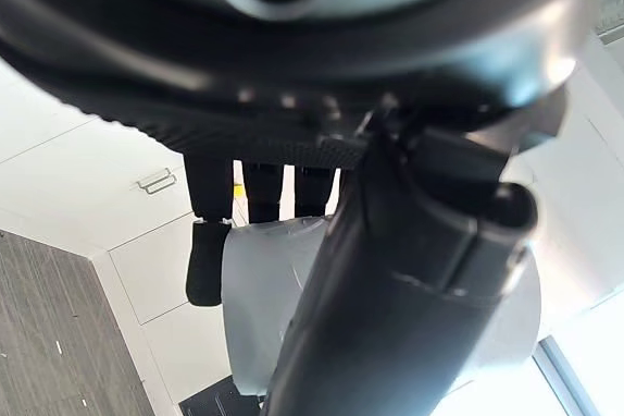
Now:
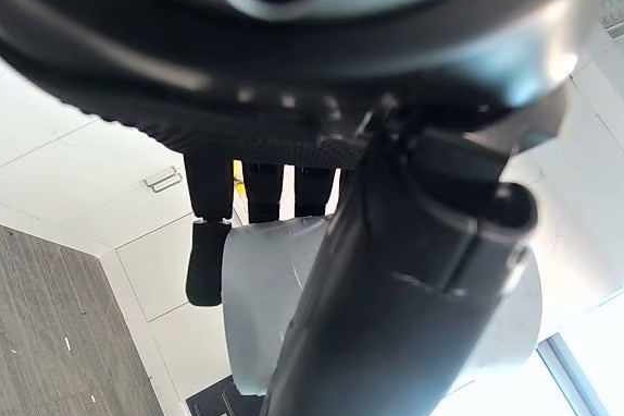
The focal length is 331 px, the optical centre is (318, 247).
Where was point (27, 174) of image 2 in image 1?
[19, 175]
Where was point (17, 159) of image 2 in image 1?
[9, 160]
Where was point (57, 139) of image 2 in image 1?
[49, 140]
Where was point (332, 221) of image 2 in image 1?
on the gripper
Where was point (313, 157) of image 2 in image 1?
on the gripper
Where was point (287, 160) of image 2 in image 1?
on the gripper
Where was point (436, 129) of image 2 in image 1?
on the gripper
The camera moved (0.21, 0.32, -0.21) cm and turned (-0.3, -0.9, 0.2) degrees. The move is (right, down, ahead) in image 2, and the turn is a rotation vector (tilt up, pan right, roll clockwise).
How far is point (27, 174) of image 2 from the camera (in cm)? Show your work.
In image 1: (19, 175)
Lens distortion: small
With the camera's turn undone = (19, 175) rotated by (0.3, 0.9, -0.2) degrees = (28, 175)
Disparity in x = 28 - 27 = 1 px, too small to triangulate
Depth ≈ 107.8 cm
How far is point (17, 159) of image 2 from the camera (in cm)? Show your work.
In image 1: (9, 160)
Lens distortion: small
With the camera's turn undone = (9, 160) rotated by (0.3, 0.9, -0.2) degrees = (18, 160)
Disparity in x = 18 - 17 = 1 px, too small to triangulate
Depth ≈ 100.5 cm
